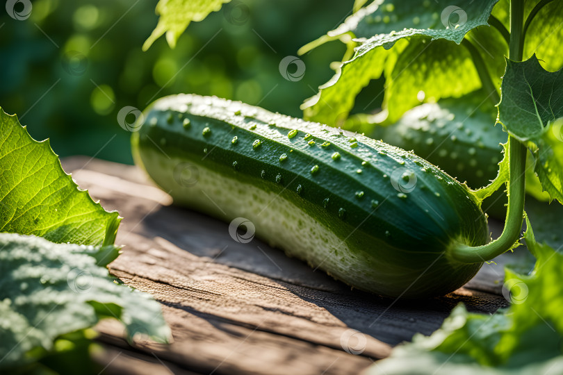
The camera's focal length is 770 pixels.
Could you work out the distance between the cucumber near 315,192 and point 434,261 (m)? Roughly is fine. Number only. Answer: 0.05
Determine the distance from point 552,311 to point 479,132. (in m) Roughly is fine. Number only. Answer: 0.15
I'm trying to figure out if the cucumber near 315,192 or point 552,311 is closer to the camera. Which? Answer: point 552,311
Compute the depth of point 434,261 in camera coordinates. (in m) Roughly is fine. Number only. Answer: 0.25
